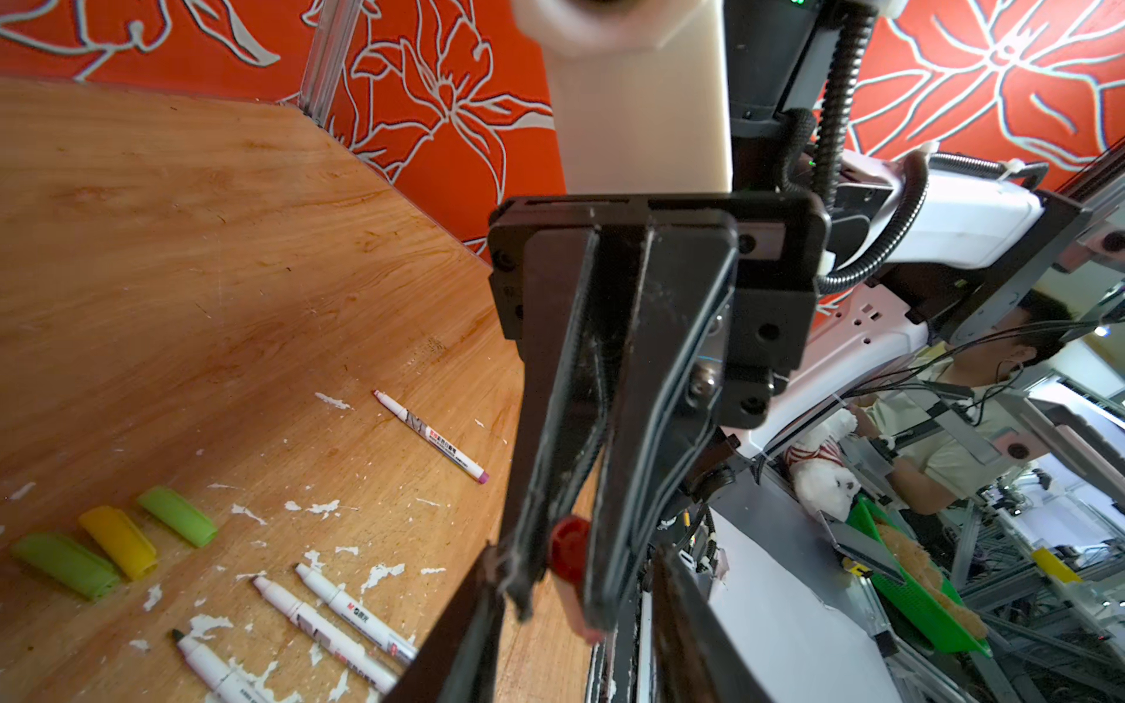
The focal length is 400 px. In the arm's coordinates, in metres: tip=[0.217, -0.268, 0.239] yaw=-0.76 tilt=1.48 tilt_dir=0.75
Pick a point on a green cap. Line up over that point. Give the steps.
Green cap: at (162, 501)
Going straight down, the gripper lands at: (568, 566)
Offset right in the picture ≈ -0.138 m
Offset up in the picture ≈ 0.094 m
Picture right, in the arm's axes = (cos(yaw), sin(yaw)) = (cos(-0.76), sin(-0.76)) = (0.725, -0.689)
Picture up, in the arm's axes = (-sin(yaw), cos(yaw)) = (0.689, 0.725)
Move = offset right * picture right + offset up * picture up = -0.138 * (0.725, -0.689) + 0.094 * (0.689, 0.725) = (-0.035, 0.163) m
Target = tip + move = (0.217, -0.268) + (-0.035, 0.163) = (0.182, -0.105) m
Length of the move = sqrt((-0.035)^2 + 0.163^2) = 0.167 m
Lined up to begin with (within 0.02 m)? 0.167 >= 0.02, so no
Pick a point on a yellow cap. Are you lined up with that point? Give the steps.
Yellow cap: at (107, 523)
Going straight down, the gripper lands at: (568, 566)
Offset right in the picture ≈ -0.150 m
Offset up in the picture ≈ 0.078 m
Picture right, in the arm's axes = (cos(yaw), sin(yaw)) = (cos(-0.76), sin(-0.76)) = (0.725, -0.689)
Picture up, in the arm's axes = (-sin(yaw), cos(yaw)) = (0.689, 0.725)
Move = offset right * picture right + offset up * picture up = -0.150 * (0.725, -0.689) + 0.078 * (0.689, 0.725) = (-0.055, 0.160) m
Target = tip + move = (0.217, -0.268) + (-0.055, 0.160) = (0.162, -0.108) m
Length of the move = sqrt((-0.055)^2 + 0.160^2) = 0.169 m
Lined up (within 0.02 m)? 0.169 >= 0.02, so no
